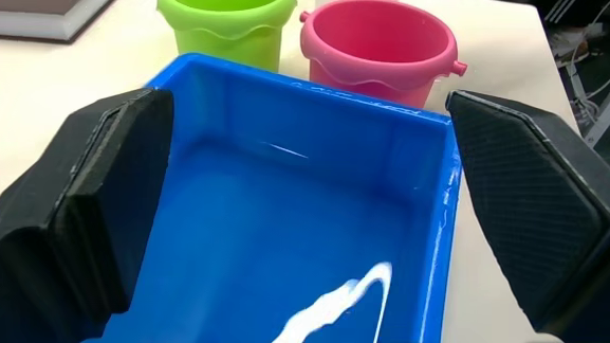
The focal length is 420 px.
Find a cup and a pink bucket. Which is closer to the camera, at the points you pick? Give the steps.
Cup: pixel (238, 21), depth ≈ 30.2 cm
Pink bucket: pixel (379, 34), depth ≈ 34.8 cm
Depths: 30.2 < 34.8
Answer: cup
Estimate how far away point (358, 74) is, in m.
0.262
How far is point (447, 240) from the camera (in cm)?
18.2
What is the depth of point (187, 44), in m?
0.326
